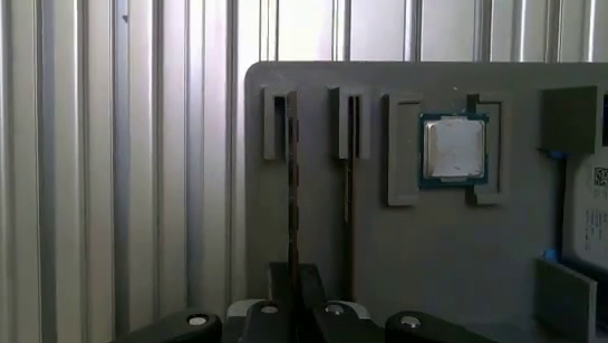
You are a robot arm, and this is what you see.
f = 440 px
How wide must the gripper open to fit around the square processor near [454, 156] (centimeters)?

around 3.5 centimeters

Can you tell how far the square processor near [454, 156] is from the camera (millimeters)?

around 223 millimeters

